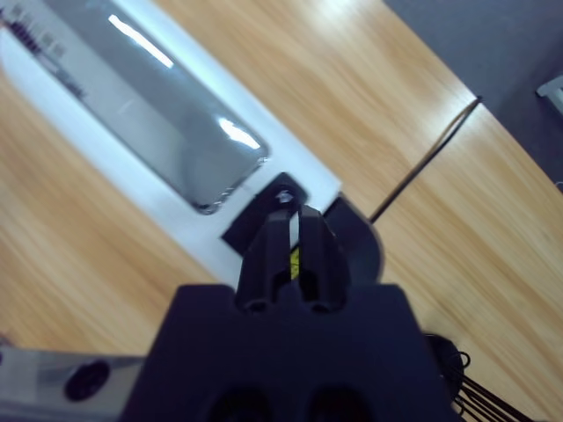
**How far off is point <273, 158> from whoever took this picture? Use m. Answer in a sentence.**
The camera is separated from point <273, 158> by 0.136 meters.

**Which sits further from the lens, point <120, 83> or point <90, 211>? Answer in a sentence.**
Of point <90, 211> and point <120, 83>, the one with the larger depth is point <90, 211>.

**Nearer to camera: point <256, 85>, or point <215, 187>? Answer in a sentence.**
Between point <256, 85> and point <215, 187>, the one more in the foreground is point <215, 187>.

